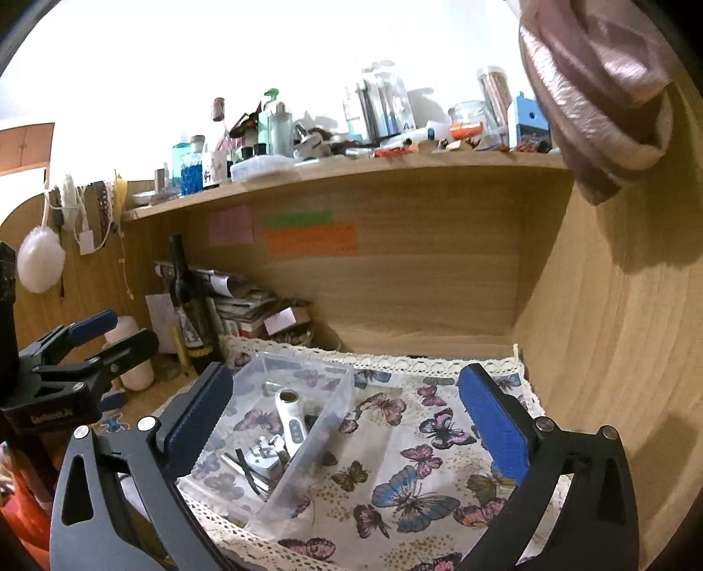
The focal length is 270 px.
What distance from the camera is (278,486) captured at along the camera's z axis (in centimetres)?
19.5

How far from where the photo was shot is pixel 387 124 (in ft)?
1.306

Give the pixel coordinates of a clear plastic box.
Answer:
(327, 434)

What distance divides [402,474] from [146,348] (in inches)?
11.72

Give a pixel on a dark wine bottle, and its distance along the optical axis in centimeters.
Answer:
(189, 302), 45.7 centimeters

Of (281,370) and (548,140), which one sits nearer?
(548,140)

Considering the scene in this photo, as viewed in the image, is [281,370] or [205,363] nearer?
[281,370]

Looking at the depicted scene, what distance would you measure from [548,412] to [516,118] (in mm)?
381

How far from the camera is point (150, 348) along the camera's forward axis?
0.443 feet

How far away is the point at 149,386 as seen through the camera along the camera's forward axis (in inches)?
17.64

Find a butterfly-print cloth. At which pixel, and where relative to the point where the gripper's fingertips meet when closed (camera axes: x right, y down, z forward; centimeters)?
(408, 465), offset (7.8, 17.8, 14.8)

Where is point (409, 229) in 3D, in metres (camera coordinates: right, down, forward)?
(0.119, -0.113, 0.482)

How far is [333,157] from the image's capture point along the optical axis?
0.279 metres

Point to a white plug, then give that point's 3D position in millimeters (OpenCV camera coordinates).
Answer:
(263, 460), at (-96, 200, 264)

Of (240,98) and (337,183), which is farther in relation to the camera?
(240,98)

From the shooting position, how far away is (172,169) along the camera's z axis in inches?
18.06

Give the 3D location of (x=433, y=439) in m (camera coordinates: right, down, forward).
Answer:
(0.120, 0.201, 0.315)

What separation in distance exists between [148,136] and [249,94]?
0.450 metres

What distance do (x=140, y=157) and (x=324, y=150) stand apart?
83.9 centimetres

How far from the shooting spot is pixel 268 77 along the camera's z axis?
472 mm

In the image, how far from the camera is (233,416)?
0.371m
